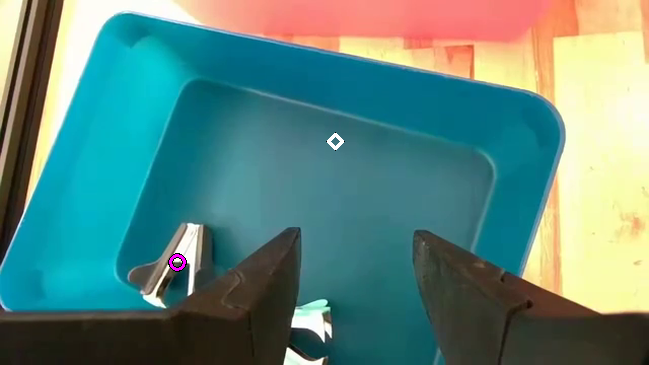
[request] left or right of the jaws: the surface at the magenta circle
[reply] Left
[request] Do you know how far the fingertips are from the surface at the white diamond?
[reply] 111 millimetres
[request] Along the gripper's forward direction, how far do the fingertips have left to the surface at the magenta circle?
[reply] 82 millimetres
